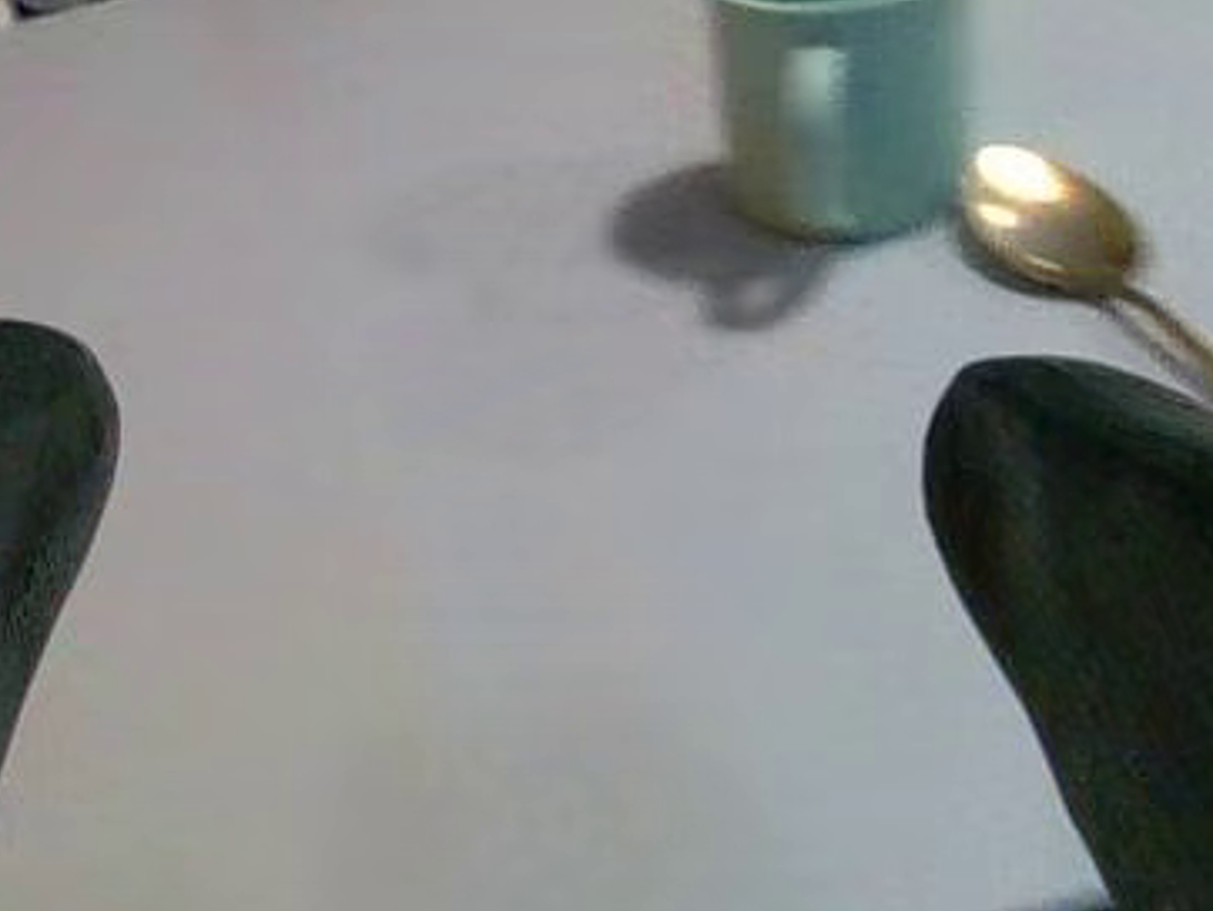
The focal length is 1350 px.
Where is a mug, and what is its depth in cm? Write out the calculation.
Location: (836, 15)
Endpoints: (721, 94), (967, 64)
Size in the image = √((967 - 721)² + (94 - 64)²) = 248 px
True size ≈ 6.9 cm
Distance = focal length · true size / size in the image = 1350 · 6.9 / 248 = 37.6 cm
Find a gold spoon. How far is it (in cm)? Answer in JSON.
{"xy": [1043, 219], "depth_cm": 37.1}
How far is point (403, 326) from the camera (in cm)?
41.9
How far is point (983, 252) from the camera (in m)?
0.380
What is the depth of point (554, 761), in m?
0.265
